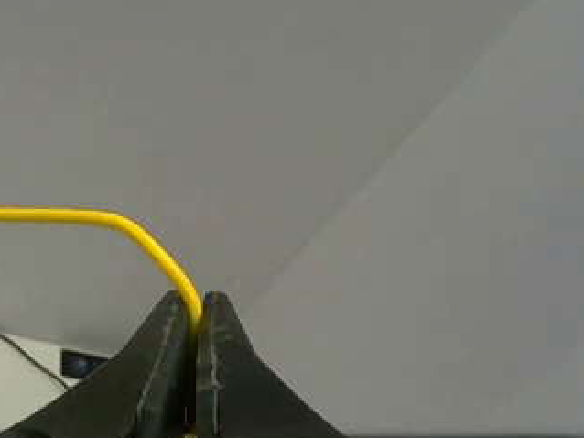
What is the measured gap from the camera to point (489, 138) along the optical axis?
53.0 cm

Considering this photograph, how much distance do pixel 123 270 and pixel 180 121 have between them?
0.184m

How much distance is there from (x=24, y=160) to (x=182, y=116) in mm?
131

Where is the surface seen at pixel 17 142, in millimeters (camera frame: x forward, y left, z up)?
(540, 213, 60)

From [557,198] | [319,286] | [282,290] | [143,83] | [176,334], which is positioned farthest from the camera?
[282,290]

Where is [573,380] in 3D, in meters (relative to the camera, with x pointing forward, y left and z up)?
(0.422, -0.160, -0.092)

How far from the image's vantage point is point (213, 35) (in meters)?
0.509

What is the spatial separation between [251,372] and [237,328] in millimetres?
19

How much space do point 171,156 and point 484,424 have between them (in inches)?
12.13

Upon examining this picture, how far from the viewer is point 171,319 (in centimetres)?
12.0

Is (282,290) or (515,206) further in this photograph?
(282,290)

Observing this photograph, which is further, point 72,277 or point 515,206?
point 72,277

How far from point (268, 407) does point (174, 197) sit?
1.767ft

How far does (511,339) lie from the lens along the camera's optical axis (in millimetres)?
465

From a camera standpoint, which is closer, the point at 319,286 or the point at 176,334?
the point at 176,334

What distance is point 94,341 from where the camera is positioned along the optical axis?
0.743 m

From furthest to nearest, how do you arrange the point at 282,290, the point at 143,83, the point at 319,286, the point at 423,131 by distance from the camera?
the point at 282,290, the point at 319,286, the point at 423,131, the point at 143,83

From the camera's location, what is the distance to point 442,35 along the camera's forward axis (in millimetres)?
546

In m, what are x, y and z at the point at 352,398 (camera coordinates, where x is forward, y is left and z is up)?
(0.574, -0.047, -0.142)

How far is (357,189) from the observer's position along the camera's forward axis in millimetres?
644

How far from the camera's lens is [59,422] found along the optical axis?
7.9 centimetres

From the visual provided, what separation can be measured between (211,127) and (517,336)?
274mm

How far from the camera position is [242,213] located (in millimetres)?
647
